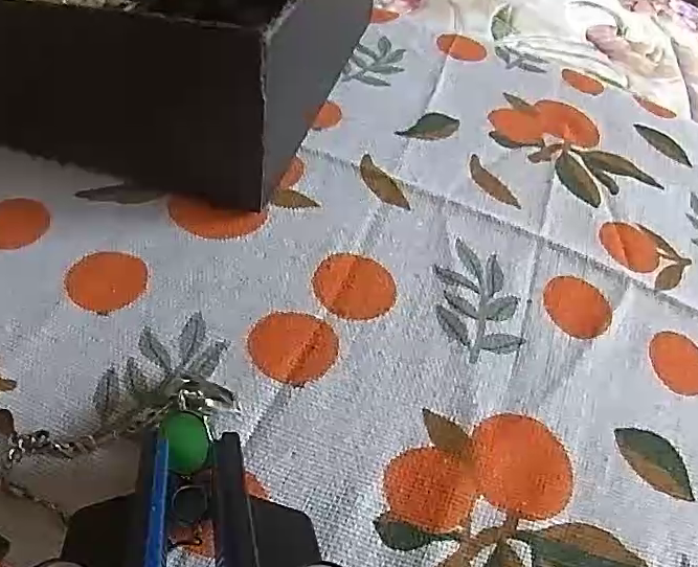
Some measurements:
1. Depth estimate for the surface at 554,326, please. (in mm)
165 millimeters.
2. Depth estimate for the surface at 526,111, please. (in mm)
227 millimeters.
3. Depth estimate for the surface at 627,286, please. (in mm)
179 millimeters.
4. Depth estimate for the surface at 147,269, please. (in mm)
158 millimeters.
5. Depth estimate for the surface at 223,182, please. (in mm)
166 millimeters.
6. Depth estimate for the surface at 444,565, please. (in mm)
121 millimeters.
7. Estimate how far from the lens the surface at 37,459 is. (in mm)
121 millimeters.
8. How far is the surface at 37,459 located from the surface at 444,565? (in mm)
88 millimeters.
